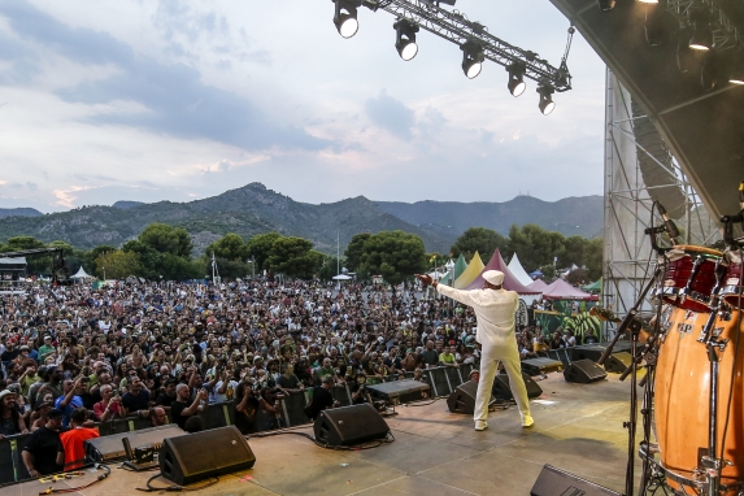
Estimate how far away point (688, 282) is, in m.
2.594
